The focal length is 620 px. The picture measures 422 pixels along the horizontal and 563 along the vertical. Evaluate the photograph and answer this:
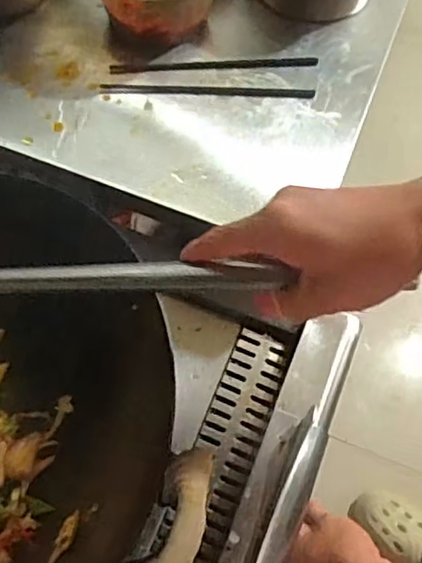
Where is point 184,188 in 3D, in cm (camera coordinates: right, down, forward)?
(-2.6, -9.4, 63.1)

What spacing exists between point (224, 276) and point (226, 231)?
1.36 inches

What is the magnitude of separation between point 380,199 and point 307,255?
0.167ft

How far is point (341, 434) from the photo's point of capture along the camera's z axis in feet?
4.43

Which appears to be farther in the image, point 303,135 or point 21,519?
point 303,135

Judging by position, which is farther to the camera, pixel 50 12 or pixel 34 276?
pixel 50 12

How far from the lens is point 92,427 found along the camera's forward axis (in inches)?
21.79

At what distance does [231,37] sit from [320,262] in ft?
1.62

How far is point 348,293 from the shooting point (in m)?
0.36

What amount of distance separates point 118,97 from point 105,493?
0.41 metres

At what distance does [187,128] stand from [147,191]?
9.1 centimetres

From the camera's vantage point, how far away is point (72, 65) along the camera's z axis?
0.70m

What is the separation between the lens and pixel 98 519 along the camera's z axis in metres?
0.48

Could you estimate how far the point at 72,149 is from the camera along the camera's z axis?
0.66m

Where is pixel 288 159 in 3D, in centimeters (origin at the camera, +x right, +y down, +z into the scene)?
(8.6, -13.6, 69.2)

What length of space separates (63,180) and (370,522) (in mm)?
940

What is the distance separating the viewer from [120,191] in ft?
2.10

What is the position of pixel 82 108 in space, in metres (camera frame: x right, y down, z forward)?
(-0.140, -0.187, 0.671)

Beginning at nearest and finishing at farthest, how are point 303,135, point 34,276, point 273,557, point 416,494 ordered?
point 34,276
point 273,557
point 303,135
point 416,494

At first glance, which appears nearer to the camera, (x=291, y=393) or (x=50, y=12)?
(x=291, y=393)

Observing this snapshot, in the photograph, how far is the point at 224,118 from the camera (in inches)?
26.85

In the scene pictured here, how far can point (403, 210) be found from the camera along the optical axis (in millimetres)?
341

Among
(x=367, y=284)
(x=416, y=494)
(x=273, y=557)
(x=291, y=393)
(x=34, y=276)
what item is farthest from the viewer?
(x=416, y=494)
